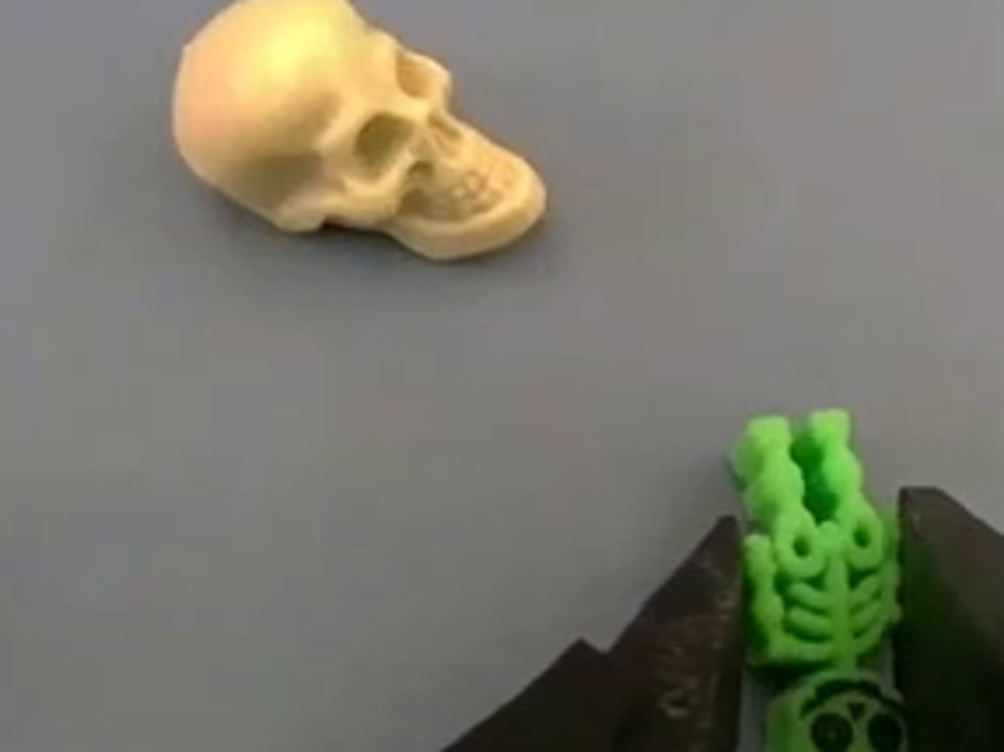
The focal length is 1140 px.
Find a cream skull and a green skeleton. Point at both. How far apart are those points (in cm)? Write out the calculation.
Cream skull: pixel (344, 124), depth ≈ 10.0 cm
Green skeleton: pixel (813, 627), depth ≈ 9.6 cm
Gap across the image ≈ 6.0 cm
Depth gap = 10.0 - 9.6 = 0.4 cm
Total distance = √(gap across the image² + depth gap²) = √(6.0² + 0.4²) = 6.0 cm
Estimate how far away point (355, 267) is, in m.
0.115
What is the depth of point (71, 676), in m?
0.098
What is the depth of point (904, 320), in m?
0.125
